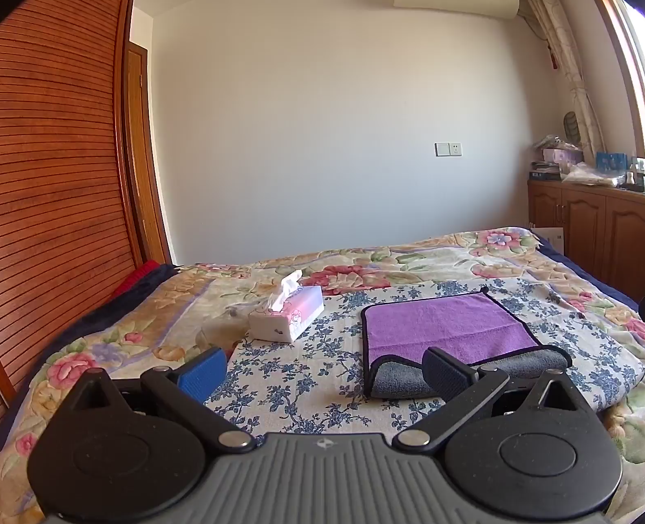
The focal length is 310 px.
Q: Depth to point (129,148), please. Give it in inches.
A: 35.4
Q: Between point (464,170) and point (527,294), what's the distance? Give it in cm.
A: 140.8
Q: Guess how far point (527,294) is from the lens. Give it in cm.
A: 57.6
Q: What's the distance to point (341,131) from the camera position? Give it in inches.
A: 68.9
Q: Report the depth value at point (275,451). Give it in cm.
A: 5.4
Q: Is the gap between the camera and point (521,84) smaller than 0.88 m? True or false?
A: False.
